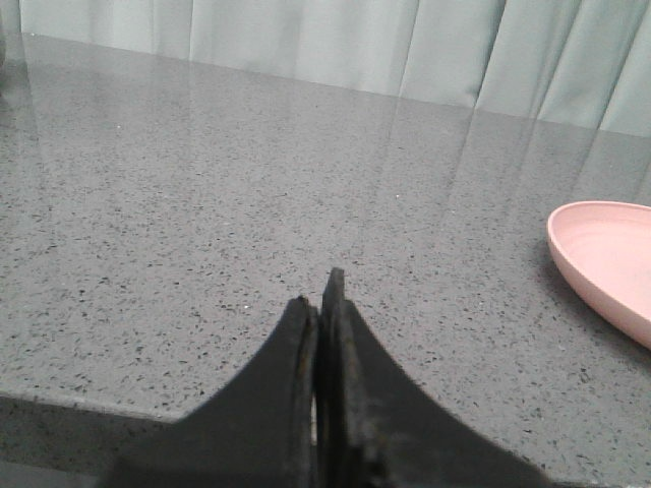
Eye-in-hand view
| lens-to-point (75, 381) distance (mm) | 187 |
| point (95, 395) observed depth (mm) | 183 |
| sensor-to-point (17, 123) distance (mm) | 421 |
